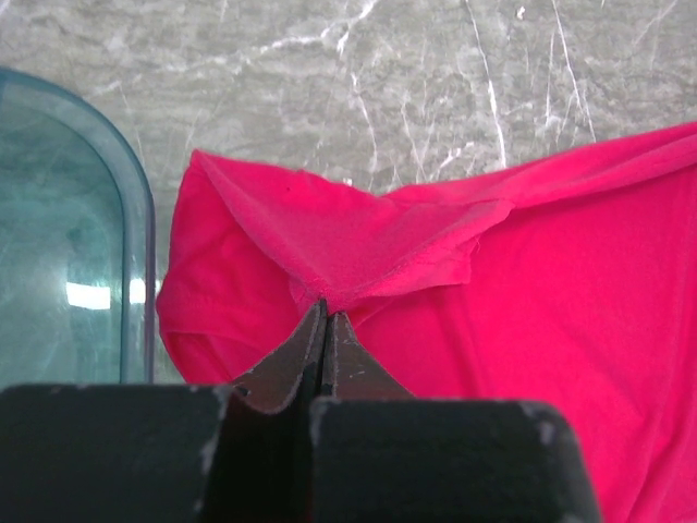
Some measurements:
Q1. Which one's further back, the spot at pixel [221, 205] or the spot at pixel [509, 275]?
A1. the spot at pixel [509, 275]

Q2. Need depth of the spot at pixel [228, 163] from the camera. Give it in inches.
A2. 11.8 inches

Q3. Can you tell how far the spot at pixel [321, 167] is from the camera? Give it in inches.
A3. 13.0 inches

